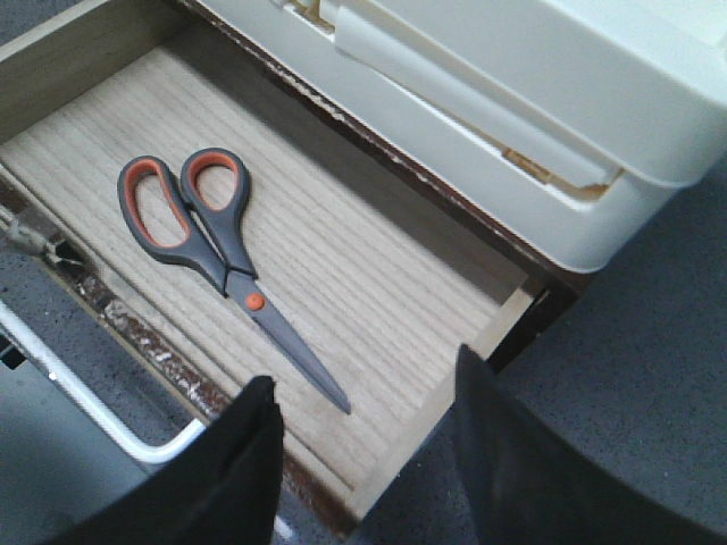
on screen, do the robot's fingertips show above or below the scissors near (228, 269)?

Below.

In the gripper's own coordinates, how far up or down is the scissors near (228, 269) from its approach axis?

Down 0.045 m.

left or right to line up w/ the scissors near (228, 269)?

Left.

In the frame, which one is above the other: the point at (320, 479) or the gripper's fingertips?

The gripper's fingertips.

